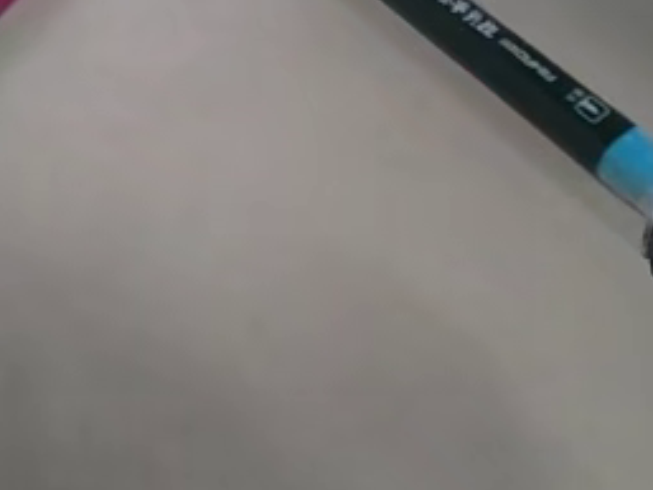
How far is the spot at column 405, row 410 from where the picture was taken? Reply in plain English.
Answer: About 168 mm from the camera.
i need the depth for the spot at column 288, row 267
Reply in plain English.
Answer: Close to 181 mm.
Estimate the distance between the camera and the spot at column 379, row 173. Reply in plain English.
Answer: Looks like 194 mm.
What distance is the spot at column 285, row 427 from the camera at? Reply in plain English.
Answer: 165 mm, roughly.
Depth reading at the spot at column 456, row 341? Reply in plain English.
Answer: Roughly 176 mm.
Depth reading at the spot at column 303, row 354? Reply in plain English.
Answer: Roughly 172 mm.
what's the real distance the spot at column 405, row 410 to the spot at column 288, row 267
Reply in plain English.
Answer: Best guess: 33 mm.
